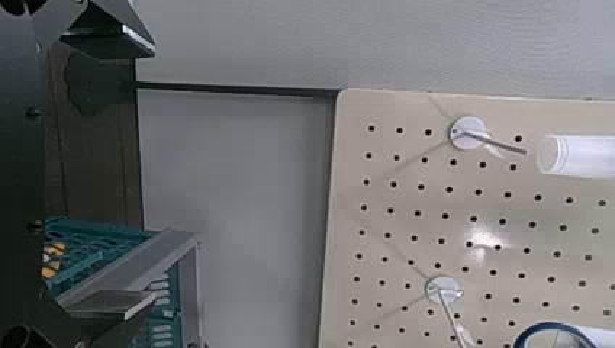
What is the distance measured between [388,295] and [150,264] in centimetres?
26.1

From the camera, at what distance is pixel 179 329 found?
0.301 m

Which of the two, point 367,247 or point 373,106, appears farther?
point 367,247

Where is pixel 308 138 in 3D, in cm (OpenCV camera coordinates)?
(-0.2, -4.6, 37.0)

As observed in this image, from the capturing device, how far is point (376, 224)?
13.72 inches

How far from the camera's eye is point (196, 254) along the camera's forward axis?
0.917ft

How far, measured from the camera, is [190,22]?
0.364 m

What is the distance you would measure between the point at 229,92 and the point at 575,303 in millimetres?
444

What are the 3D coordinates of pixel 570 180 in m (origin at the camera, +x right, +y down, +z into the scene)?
(0.259, 0.003, 0.309)

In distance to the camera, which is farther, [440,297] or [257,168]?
[257,168]

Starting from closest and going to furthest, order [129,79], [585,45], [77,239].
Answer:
1. [77,239]
2. [585,45]
3. [129,79]

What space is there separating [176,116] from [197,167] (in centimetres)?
6.8

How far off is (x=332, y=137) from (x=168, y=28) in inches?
9.16

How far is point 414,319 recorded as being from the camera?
36.4 cm

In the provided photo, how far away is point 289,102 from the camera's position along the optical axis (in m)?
0.366

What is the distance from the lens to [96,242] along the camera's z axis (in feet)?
0.873

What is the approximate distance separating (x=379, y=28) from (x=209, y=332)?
456 millimetres

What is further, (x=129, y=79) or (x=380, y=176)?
(x=129, y=79)

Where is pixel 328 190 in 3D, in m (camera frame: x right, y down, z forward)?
(0.023, 0.016, 0.379)

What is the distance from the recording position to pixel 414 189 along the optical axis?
0.335m

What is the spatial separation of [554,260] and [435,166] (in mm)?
159

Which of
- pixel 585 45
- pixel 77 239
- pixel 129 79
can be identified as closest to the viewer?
pixel 77 239

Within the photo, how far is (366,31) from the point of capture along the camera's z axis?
33.7 centimetres
